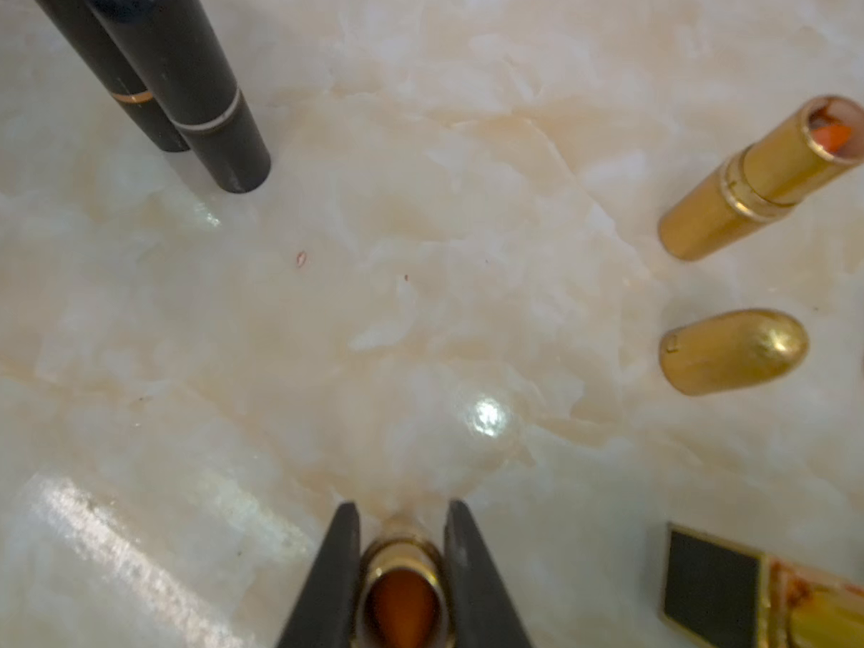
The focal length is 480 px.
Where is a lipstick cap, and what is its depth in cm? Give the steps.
Pixel: (742, 347)
Edges: (661, 366), (806, 333)
Size in pixels = √((806 − 661)² + (366 − 333)²) = 149 px
True size ≈ 3.7 cm
Distance from the camera = focal length × true size / size in pixels = 480 × 3.7 / 149 = 11.9 cm
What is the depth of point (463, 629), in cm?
6.9
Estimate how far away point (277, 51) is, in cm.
17.9
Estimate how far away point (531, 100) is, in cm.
17.4
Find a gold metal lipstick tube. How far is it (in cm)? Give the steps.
Pixel: (824, 141)
Edges: (744, 149), (788, 211)
Size in pixels = √((788 − 744)² + (211 − 149)²) = 76 px
True size ≈ 1.8 cm
Distance from the camera = focal length × true size / size in pixels = 480 × 1.8 / 76 = 11.4 cm
